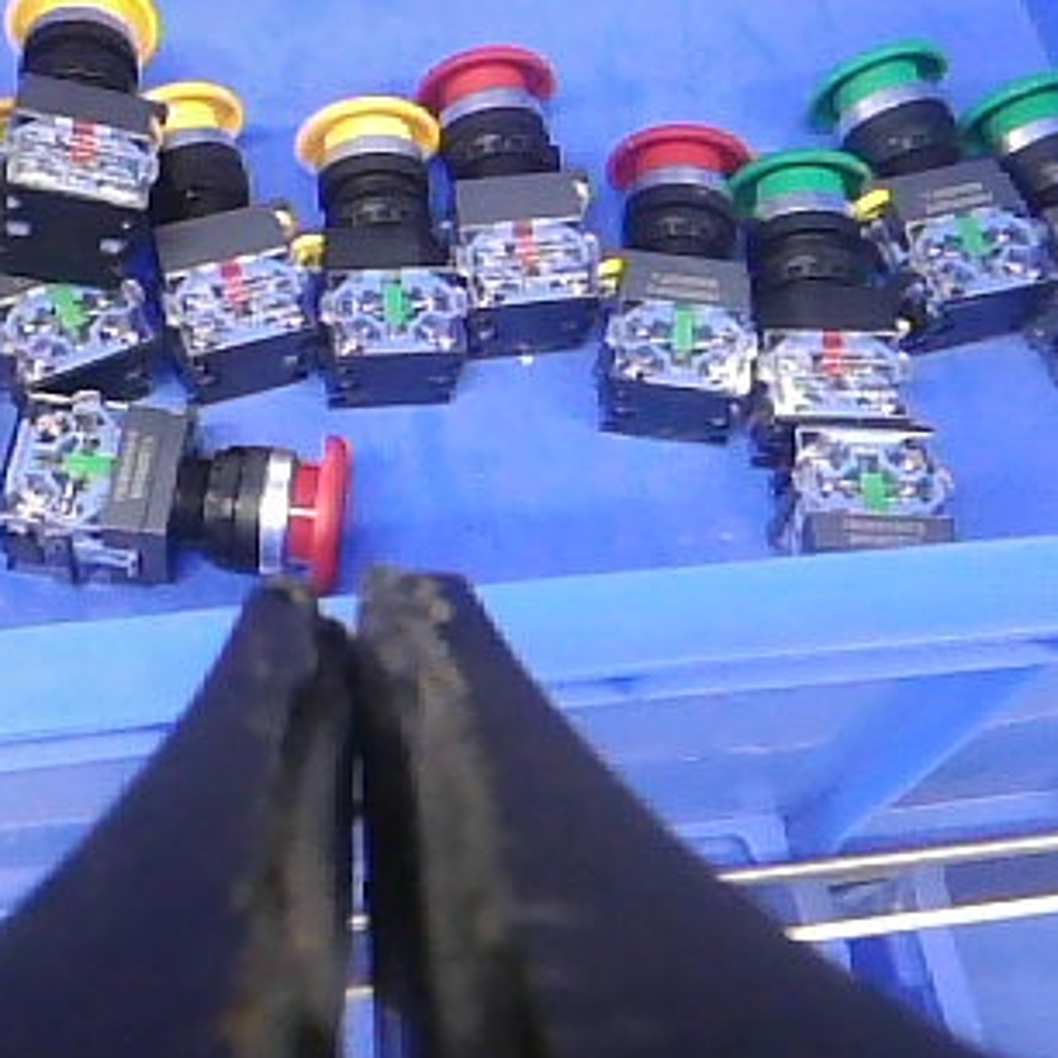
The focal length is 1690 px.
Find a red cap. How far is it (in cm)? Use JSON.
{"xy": [665, 143], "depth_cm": 44.0}
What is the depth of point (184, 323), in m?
0.406
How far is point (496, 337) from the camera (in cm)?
42.7
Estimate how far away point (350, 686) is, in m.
0.123
